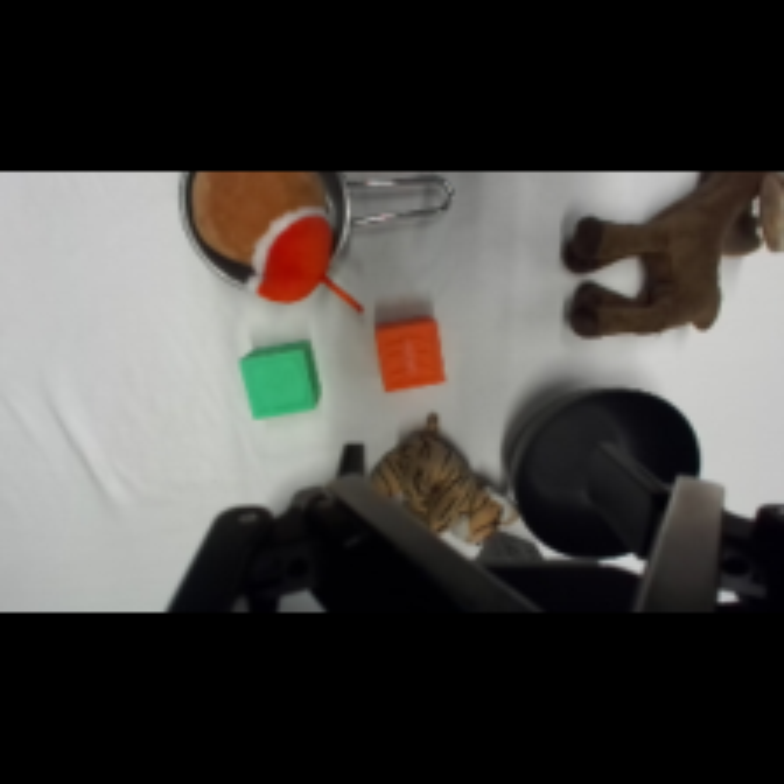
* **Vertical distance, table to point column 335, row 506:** 12.6 inches
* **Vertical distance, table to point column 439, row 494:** 2.5 inches
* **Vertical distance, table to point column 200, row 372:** 0.0 inches
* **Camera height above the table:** 16.3 inches
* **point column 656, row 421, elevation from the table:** 1.4 inches
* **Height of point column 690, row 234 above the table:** 1.9 inches
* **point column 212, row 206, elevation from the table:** 3.2 inches
